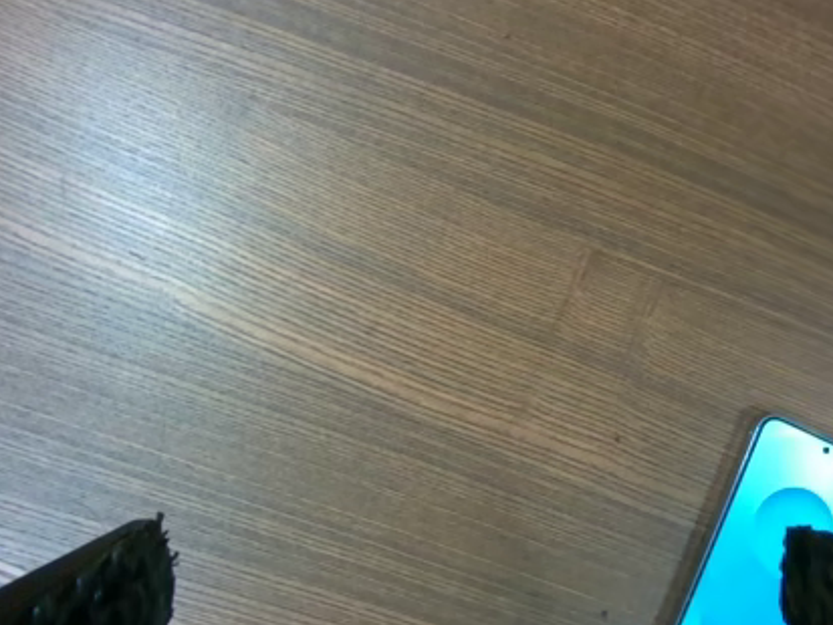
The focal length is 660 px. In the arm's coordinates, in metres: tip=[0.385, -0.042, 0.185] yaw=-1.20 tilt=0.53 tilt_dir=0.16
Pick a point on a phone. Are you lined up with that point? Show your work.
Phone: pixel (807, 482)
Where the gripper would land: (435, 432)
Gap right in the image ≈ 0.174 m
Gap up in the image ≈ -0.024 m
Image right, in the arm's axes = (cos(yaw), sin(yaw)) = (cos(-1.20), sin(-1.20)) = (0.362, -0.932)
Image up, in the arm's axes = (-sin(yaw), cos(yaw)) = (0.932, 0.362)
Move = gap right * image right + gap up * image up = 0.174 * (0.362, -0.932) + (-0.024) * (0.932, 0.362) = (0.041, -0.171) m
New position = tip + move = (0.385, -0.042) + (0.041, -0.171) = (0.426, -0.213) m
Length of the move = sqrt(0.041^2 + (-0.171)^2) = 0.176 m
Lined up (within 0.02 m)? 0.176 >= 0.02, so no
